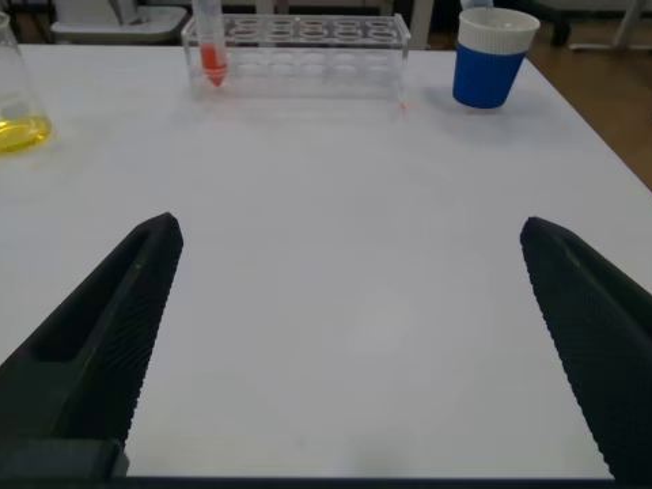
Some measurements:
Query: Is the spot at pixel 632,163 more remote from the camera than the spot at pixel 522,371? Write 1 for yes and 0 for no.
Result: 1
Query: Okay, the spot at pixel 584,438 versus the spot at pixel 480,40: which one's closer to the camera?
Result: The spot at pixel 584,438.
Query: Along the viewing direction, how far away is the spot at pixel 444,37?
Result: About 289.1 cm.
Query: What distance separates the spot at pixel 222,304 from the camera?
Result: About 28.7 cm.
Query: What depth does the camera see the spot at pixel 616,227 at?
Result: About 35.2 cm.
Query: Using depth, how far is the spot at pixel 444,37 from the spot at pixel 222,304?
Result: About 307.0 cm.
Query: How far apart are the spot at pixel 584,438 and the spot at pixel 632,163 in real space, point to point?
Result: About 195.7 cm.
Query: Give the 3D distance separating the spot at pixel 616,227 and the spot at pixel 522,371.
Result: About 17.3 cm.
